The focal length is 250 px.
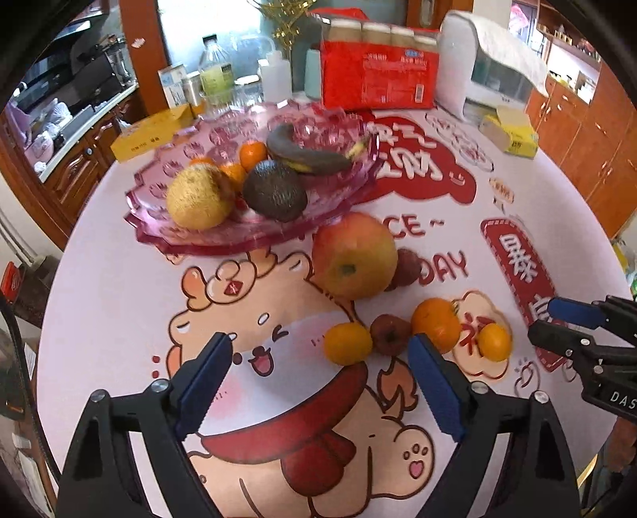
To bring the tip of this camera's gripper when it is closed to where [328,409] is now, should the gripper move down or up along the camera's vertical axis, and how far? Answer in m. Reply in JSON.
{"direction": "down", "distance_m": 0.070}

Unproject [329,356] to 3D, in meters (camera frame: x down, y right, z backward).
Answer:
(0.061, 0.009, -0.168)

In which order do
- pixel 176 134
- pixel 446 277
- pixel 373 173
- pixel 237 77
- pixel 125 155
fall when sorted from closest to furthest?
pixel 373 173 → pixel 446 277 → pixel 176 134 → pixel 125 155 → pixel 237 77

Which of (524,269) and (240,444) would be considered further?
(524,269)

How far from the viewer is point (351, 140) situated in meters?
0.25

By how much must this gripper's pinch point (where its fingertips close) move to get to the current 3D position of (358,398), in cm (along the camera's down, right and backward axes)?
(6.3, 3.2, -3.7)

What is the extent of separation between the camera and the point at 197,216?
19.8 centimetres

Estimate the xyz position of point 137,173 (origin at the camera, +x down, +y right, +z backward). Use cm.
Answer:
(-11.4, -21.3, -21.6)

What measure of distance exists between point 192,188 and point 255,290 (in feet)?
0.36

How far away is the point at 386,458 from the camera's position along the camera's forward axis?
0.14m

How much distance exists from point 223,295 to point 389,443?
190 millimetres

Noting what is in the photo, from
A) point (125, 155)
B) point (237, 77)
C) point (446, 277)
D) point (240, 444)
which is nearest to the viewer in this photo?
point (240, 444)

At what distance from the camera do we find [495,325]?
0.554 feet

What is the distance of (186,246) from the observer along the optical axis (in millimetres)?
158

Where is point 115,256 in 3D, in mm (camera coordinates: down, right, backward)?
(-18, -265, -241)

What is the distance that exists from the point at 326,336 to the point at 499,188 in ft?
1.21

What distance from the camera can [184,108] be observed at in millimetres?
379

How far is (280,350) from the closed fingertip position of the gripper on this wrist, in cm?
7.1

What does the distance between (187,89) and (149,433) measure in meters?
0.61

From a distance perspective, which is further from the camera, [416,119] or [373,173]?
[416,119]

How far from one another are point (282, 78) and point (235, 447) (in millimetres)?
581

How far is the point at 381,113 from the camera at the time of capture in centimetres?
41.9

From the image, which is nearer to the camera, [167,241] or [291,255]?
[167,241]

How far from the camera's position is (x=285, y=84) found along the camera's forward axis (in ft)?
1.31

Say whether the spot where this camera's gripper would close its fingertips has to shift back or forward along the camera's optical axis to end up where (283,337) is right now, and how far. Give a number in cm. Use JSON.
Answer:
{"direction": "forward", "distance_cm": 6.3}

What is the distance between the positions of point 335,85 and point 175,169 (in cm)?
32.0

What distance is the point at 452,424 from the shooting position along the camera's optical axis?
0.06m
